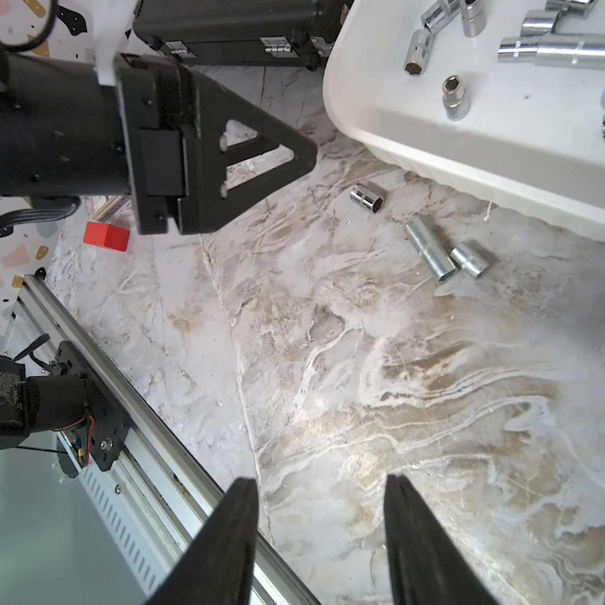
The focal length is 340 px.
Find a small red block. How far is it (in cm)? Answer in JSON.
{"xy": [105, 236], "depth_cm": 45.0}
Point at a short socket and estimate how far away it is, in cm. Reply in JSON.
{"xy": [455, 91], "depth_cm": 23.5}
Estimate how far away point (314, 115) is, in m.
0.33
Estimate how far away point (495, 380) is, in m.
0.23
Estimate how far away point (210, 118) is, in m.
0.15
